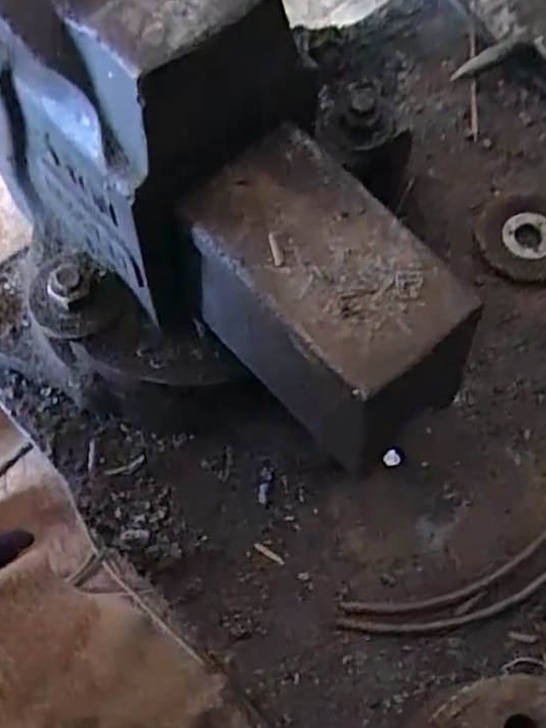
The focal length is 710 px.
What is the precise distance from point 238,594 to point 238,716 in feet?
0.191

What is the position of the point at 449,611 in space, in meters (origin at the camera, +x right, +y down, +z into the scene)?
(0.087, 0.122, 0.335)

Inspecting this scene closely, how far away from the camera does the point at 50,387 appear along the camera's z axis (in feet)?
1.266

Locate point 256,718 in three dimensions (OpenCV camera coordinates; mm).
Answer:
(-8, 167, 314)

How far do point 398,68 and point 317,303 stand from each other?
28.8cm

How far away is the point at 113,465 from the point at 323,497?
11.1cm

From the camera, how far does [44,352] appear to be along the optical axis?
37.7 centimetres

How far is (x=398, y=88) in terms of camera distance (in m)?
0.487

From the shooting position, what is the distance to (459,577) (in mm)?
344

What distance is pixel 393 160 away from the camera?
0.407 m

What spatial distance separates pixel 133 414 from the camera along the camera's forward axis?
1.242ft

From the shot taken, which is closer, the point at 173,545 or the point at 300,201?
the point at 300,201

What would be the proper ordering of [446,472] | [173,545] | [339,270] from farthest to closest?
[446,472] → [173,545] → [339,270]

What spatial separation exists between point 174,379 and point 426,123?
25.3 centimetres

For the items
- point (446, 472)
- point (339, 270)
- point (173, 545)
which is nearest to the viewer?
point (339, 270)

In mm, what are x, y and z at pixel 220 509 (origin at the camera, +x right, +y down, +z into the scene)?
(-27, 76, 364)

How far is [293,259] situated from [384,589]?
175 mm

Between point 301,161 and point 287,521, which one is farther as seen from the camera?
point 287,521

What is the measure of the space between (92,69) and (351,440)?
0.164 metres

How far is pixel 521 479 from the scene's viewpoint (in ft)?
1.227

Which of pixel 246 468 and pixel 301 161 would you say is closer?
pixel 301 161

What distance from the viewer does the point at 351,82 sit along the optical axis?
477 mm

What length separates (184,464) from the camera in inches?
14.73
